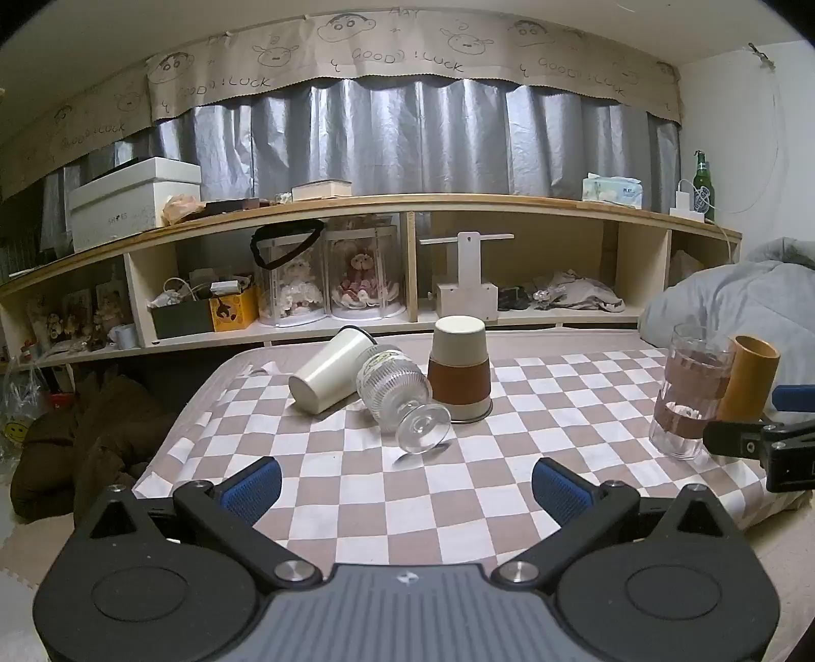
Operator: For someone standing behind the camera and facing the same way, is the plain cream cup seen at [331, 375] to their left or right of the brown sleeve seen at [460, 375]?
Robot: Left.
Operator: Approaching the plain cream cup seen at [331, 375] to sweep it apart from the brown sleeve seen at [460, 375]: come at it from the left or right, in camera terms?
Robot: Right.
